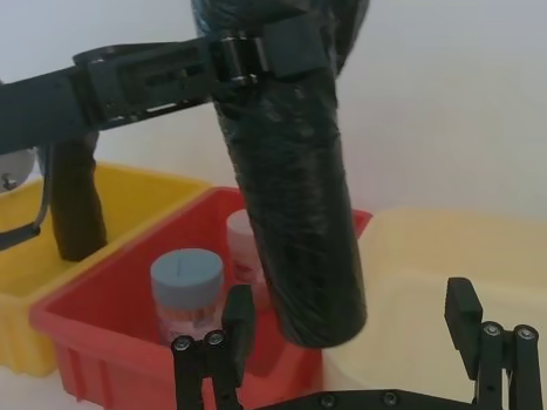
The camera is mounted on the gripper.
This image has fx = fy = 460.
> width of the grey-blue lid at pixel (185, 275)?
About 4.6 centimetres.
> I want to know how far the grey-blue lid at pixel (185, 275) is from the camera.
Somewhere near 30.5 centimetres.
